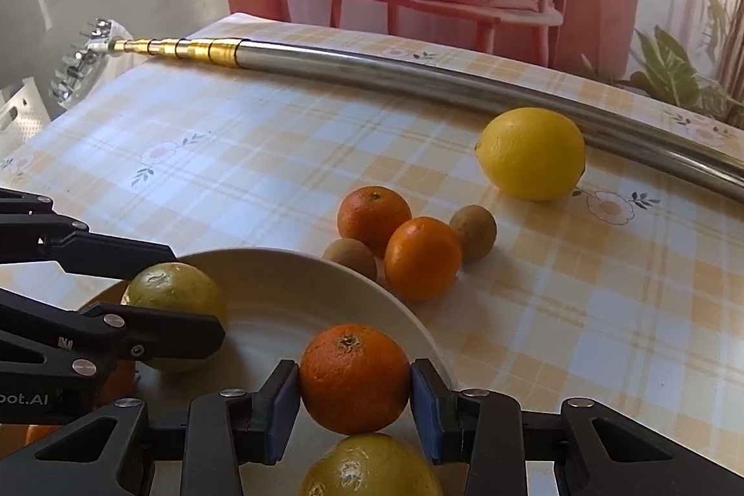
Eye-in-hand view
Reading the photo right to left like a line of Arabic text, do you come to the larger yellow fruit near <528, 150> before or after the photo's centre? before
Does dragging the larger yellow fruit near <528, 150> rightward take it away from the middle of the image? yes
